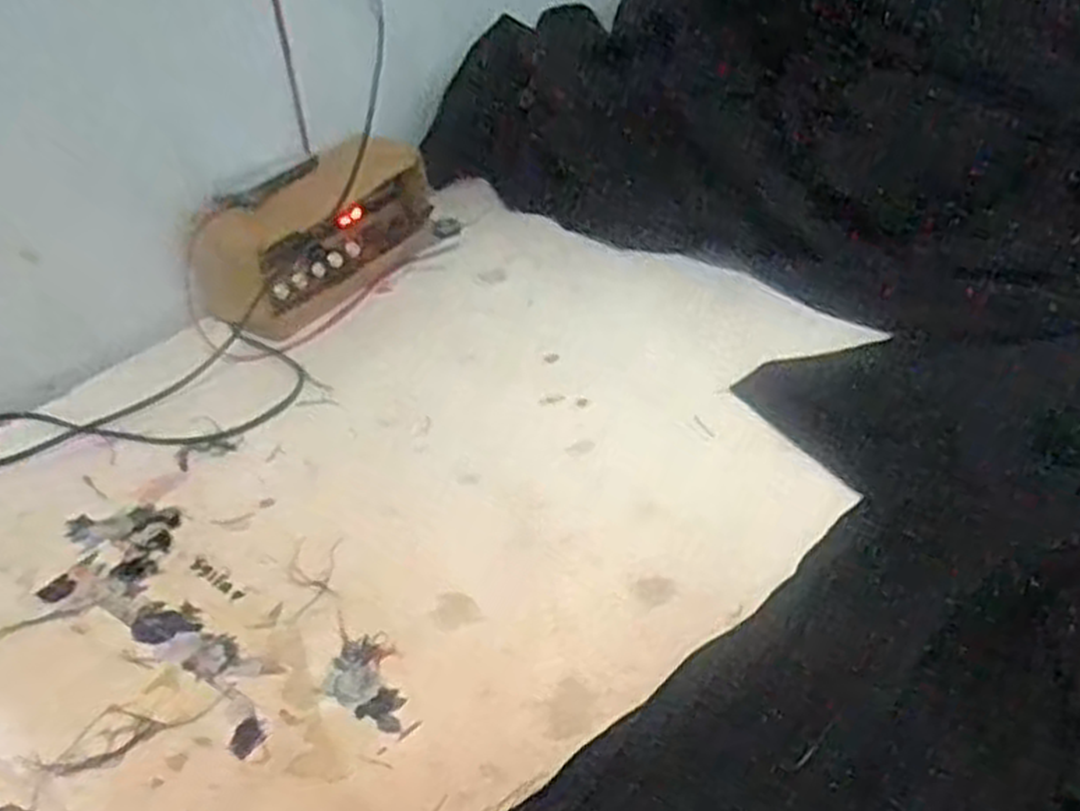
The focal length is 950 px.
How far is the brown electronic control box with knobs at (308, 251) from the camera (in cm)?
74.1
